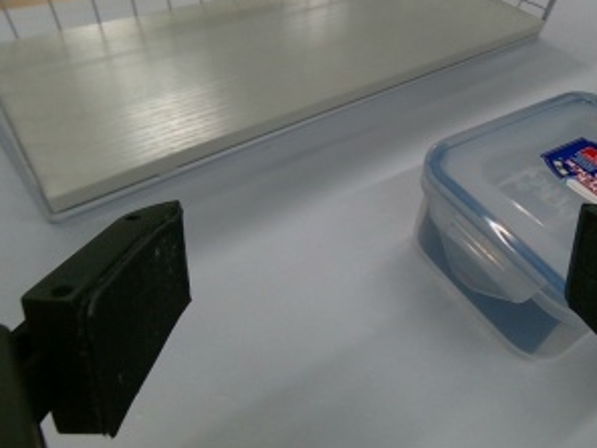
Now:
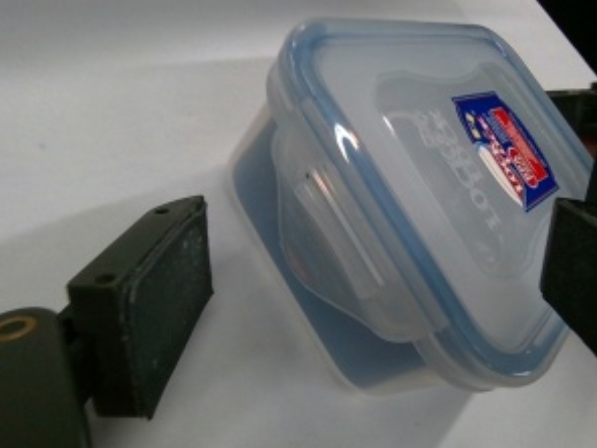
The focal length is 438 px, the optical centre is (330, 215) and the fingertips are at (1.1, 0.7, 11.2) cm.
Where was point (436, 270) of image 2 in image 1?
[534, 255]
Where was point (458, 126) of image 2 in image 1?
[547, 171]
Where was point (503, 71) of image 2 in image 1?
[594, 118]
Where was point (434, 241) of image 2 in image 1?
[531, 240]
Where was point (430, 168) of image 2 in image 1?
[528, 202]
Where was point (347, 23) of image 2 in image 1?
[460, 135]
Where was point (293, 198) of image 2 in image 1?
[449, 240]
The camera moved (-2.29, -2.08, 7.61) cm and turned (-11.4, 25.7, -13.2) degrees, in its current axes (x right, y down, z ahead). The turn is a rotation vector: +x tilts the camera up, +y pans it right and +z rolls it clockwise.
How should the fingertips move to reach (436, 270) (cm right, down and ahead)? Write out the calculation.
In image 1: (534, 255)
Lens distortion: small
With the camera's turn undone = (534, 255) rotated by (11.4, -25.7, 13.2) degrees = (322, 187)
Disparity in x = 322 − 436 = -114 px
Pixels from centre = 322 − 330 = -8 px
Depth = (focal length × move right − pixels from centre × move ahead) / disparity = (438 × (-2.29) − (-8) × 7.61) / (-114) = (-1003.02 − (-60.88)) / (-114) = -942.14 / (-114) = 8.3 cm
Right of the camera = (x − centre x) × depth / focal length = (436 − 330) × 8.3 / 438 = 2.0 cm
Down from the camera = (y − centre y) × depth / focal length = (270 − 215) × 8.3 / 438 = 1.0 cm
Offset = (right, down, depth) − fingertips = (2.0, 1.0, 8.3) − (1.1, 0.7, 11.2) = (0.9, 0.3, -2.9) cm
If I closed now, would that point be between the fingertips? maybe
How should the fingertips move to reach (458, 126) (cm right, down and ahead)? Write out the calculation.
In image 1: (547, 171)
Lens distortion: small
With the camera's turn undone = (547, 171) rotated by (11.4, -25.7, 13.2) degrees = (352, 115)
Disparity in x = 352 − 458 = -106 px
Pixels from centre = 352 − 330 = 22 px
Depth = (focal length × move right − pixels from centre × move ahead) / disparity = (438 × (-2.29) − 22 × 7.61) / (-106) = (-1003.02 − 167.42) / (-106) = -1170.44 / (-106) = 11.0 cm
Right of the camera = (x − centre x) × depth / focal length = (458 − 330) × 11.0 / 438 = 3.2 cm
Down from the camera = (y − centre y) × depth / focal length = (126 − 215) × 11.0 / 438 = -2.2 cm
Offset = (right, down, depth) − fingertips = (3.2, -2.2, 11.0) − (1.1, 0.7, 11.2) = (2.1, -2.9, -0.2) cm
If I closed now, would that point be between the fingertips? no
